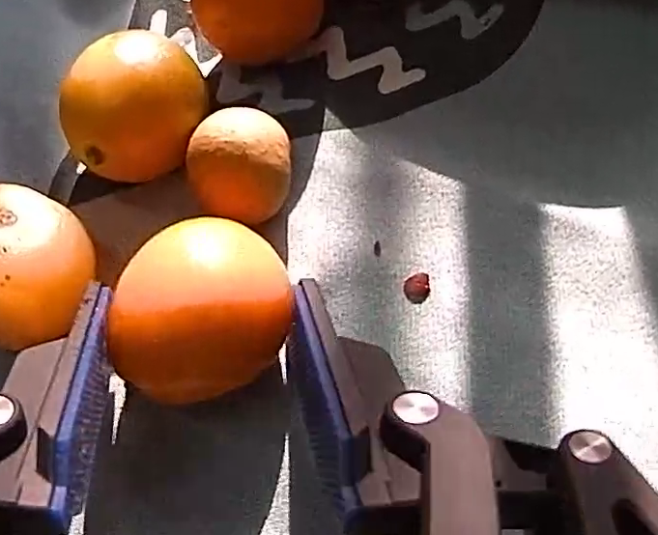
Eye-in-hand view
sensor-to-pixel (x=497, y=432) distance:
12 cm
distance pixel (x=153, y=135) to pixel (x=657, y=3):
16 cm
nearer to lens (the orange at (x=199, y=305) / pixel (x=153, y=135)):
the orange at (x=199, y=305)
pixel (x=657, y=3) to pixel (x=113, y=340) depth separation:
5 cm
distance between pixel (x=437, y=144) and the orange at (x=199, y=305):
8 cm
